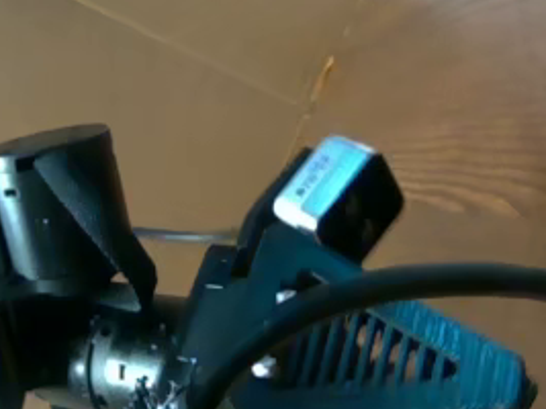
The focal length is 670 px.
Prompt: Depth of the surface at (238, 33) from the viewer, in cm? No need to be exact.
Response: 94 cm

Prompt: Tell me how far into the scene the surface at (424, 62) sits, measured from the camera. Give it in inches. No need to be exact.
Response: 28 in

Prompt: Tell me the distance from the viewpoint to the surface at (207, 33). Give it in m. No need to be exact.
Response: 0.92 m

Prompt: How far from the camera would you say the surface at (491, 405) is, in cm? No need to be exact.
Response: 17 cm

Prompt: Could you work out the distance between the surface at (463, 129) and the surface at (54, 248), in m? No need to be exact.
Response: 0.42 m

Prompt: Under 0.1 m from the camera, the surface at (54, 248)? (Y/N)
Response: N

